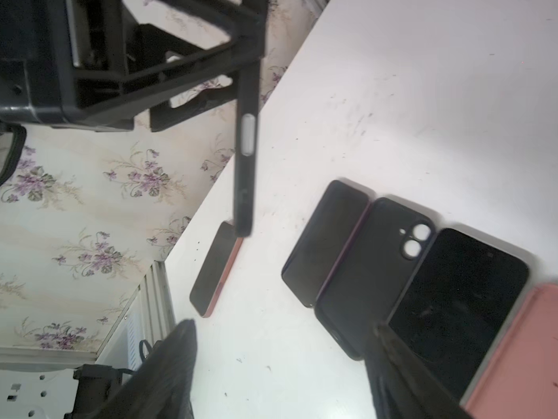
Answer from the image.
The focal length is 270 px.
Q: how much further does the gripper need to advance to be level with the dark phone case at (363, 290)
A: The axial distance from the jaws to the dark phone case at (363, 290) is 140 mm.
Q: Are the gripper fingertips closer than 90 mm to the pink soft-rubber phone case at (550, 377)? Return a boolean.
A: false
Q: Does the dark phone case at (363, 290) sit on the left-hand side of the gripper in this picture? Return a boolean.
A: false
